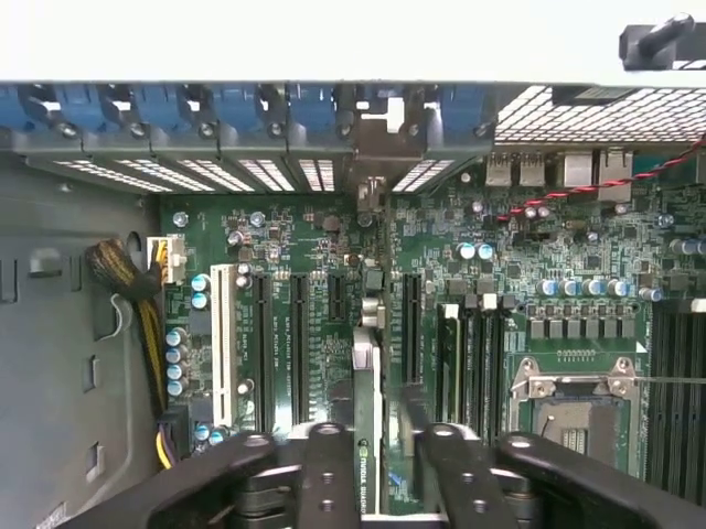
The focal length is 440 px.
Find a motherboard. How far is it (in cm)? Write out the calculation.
Pixel: (312, 308)
Endpoints: (168, 366), (655, 317)
Size in pixels = √((655 − 168)² + (366 − 317)²) = 489 px
Physical size ≈ 27.6 cm
Depth = focal length × physical size ÷ size in pixels = 440 × 27.6 ÷ 489 = 24.8 cm
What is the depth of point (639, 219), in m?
0.245
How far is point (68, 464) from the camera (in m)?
0.173
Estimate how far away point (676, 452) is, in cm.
25.1
